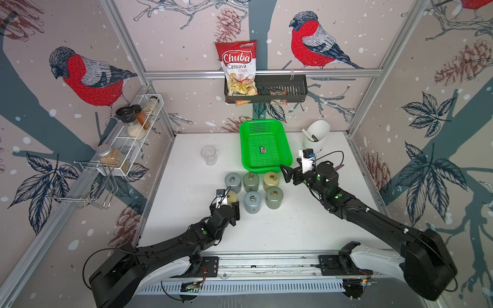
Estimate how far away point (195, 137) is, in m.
1.22
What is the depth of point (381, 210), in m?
0.92
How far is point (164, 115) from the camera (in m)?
1.14
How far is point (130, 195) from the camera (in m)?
0.86
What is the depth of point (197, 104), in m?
1.13
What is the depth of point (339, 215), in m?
0.59
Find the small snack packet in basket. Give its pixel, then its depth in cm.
(277, 101), 90.5 cm
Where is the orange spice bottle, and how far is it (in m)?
(141, 116), 0.766 m
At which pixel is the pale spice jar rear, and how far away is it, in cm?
(151, 105), 86.1 cm
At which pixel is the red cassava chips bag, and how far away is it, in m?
(239, 63), 0.831 m
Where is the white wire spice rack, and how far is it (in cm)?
(124, 145), 75.6 cm
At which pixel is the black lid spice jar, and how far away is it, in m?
(127, 114), 0.694 m
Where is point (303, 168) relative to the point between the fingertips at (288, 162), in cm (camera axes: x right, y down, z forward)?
3.7, 1.6, -10.0
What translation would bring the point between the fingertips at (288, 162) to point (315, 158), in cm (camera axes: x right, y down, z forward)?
7.2, -2.4, -13.6
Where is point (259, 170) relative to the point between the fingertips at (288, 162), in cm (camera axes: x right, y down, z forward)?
-12.0, 5.1, 12.7
